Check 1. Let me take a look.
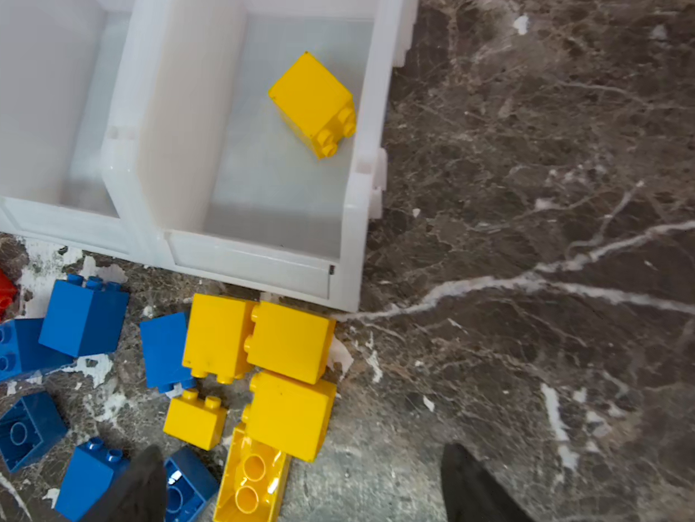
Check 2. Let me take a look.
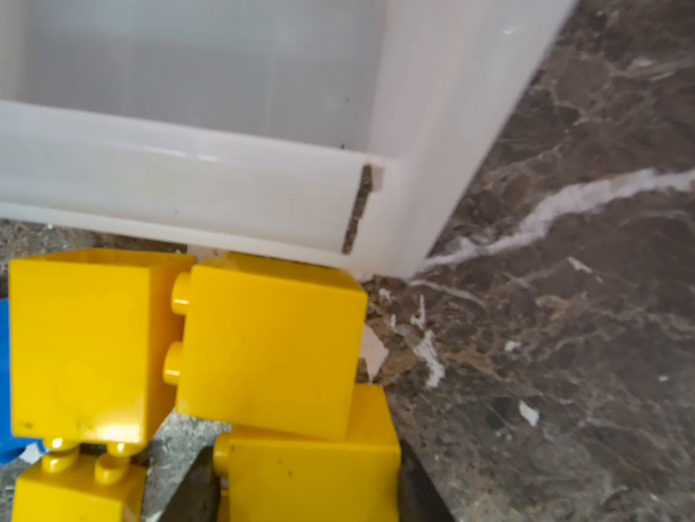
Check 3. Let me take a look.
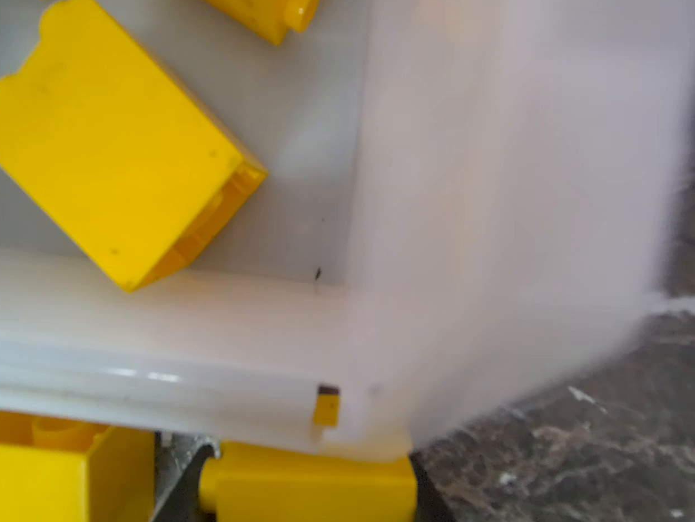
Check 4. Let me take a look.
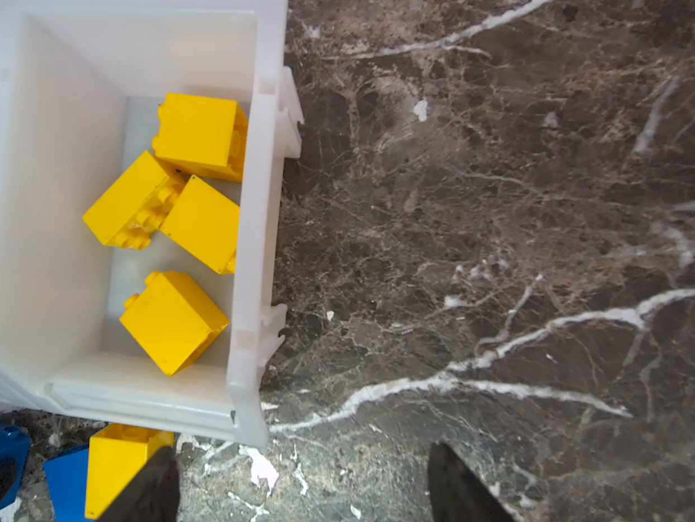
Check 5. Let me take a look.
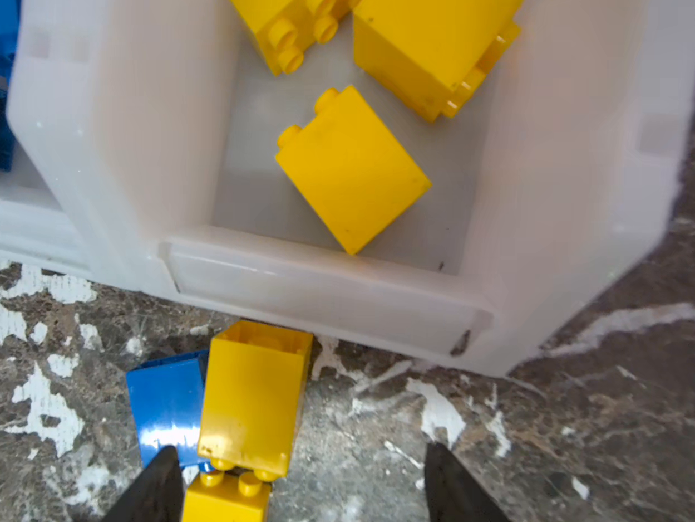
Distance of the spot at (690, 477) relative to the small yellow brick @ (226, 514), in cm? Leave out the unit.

17.0

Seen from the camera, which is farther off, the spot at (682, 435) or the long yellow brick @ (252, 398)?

spot at (682, 435)

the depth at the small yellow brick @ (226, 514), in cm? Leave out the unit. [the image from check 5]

14.1

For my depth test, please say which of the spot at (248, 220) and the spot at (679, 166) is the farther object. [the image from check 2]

spot at (679, 166)

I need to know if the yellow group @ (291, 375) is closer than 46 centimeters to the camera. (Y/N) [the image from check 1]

Y

